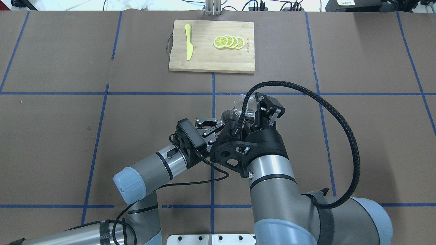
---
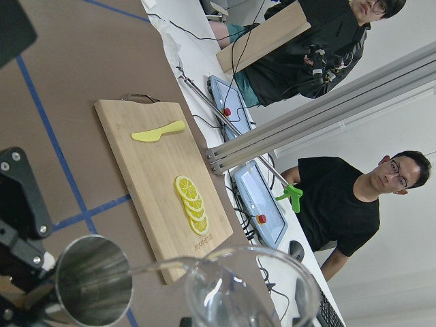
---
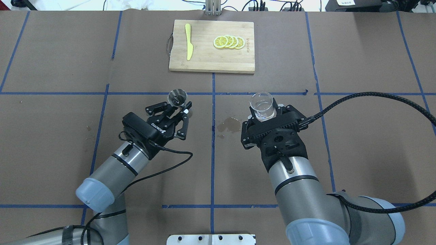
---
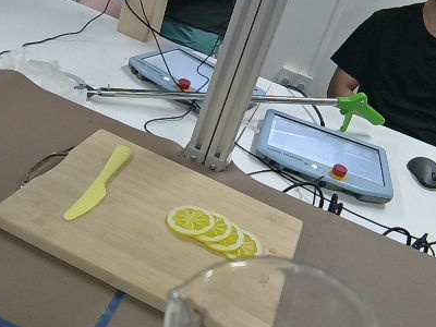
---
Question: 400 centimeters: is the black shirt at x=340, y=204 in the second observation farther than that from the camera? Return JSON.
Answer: {"estimate": false}

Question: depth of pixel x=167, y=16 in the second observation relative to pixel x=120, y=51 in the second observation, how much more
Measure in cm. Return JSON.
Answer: {"estimate_cm": 48.8}

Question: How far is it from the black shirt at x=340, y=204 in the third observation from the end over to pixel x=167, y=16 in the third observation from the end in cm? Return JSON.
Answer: {"estimate_cm": 121.6}

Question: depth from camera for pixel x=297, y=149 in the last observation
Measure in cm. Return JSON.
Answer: {"estimate_cm": 108.4}

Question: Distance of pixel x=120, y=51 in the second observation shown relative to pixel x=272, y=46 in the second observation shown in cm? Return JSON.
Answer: {"estimate_cm": 82.0}

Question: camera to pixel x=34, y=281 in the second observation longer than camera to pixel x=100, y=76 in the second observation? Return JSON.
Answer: {"estimate": false}

